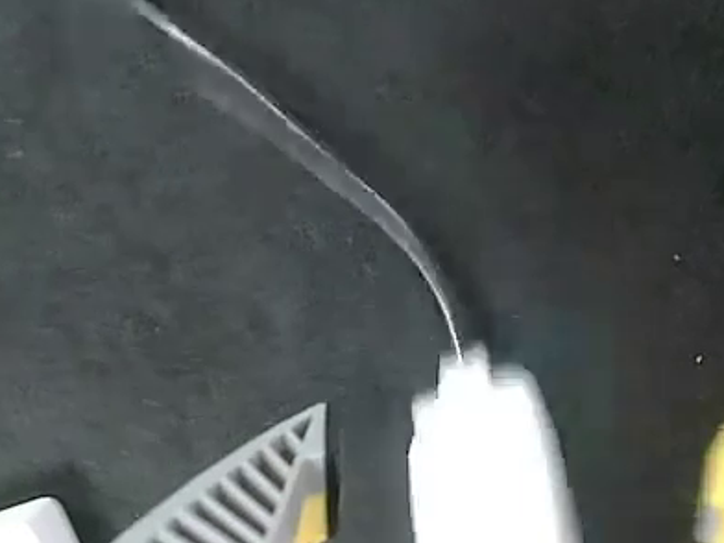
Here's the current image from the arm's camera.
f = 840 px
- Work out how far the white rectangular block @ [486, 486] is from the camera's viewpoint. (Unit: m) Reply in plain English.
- The range from the camera to the white rectangular block @ [486, 486] is 0.185 meters.
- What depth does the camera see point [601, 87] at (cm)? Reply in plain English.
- Point [601, 87] is at a depth of 19.2 centimeters.
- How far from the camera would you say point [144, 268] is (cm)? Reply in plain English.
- Relative to the camera, point [144, 268] sits at a depth of 20.1 centimeters.
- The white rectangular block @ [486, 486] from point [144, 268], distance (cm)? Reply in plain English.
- The distance separating the white rectangular block @ [486, 486] and point [144, 268] is roughly 9.4 centimeters.
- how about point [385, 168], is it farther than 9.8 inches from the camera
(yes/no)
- No
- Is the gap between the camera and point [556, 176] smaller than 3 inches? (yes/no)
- No
